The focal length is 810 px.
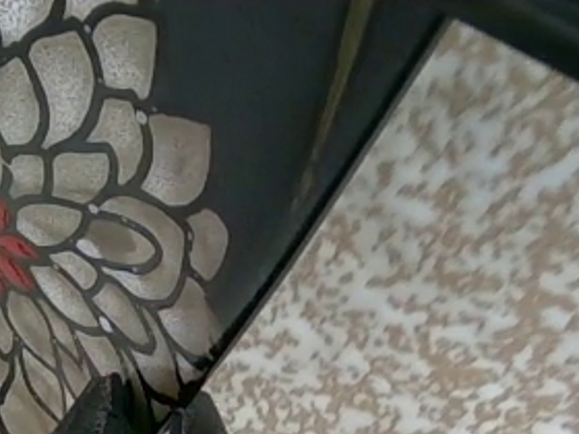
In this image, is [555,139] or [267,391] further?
[267,391]

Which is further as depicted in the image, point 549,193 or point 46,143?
point 549,193

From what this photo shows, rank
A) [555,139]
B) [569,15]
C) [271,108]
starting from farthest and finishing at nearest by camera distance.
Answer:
[555,139] > [271,108] > [569,15]

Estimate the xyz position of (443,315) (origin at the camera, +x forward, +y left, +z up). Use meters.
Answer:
(0.185, -0.034, -0.022)

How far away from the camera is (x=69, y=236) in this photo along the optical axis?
0.13 meters

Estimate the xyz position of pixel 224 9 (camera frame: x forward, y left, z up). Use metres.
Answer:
(0.104, 0.008, 0.026)

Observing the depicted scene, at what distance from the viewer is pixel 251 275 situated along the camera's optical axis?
119 millimetres

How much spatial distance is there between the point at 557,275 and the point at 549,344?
0.02 m

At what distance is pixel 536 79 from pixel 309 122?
6.7cm

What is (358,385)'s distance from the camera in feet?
0.66

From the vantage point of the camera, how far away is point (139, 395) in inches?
5.23

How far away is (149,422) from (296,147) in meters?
0.06

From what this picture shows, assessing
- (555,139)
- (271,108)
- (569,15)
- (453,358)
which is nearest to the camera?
(569,15)

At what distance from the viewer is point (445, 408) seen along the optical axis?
0.652 feet

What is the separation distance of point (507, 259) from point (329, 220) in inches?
1.47

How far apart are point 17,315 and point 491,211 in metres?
0.10

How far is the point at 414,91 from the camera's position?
0.525 ft

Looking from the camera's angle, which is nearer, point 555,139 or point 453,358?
point 555,139

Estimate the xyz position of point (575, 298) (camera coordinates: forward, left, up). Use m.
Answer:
(0.177, -0.059, -0.018)

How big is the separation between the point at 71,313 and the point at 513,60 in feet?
0.30

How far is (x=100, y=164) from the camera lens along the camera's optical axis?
122 mm

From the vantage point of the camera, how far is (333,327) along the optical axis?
192 millimetres

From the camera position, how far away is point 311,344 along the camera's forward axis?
7.72 inches
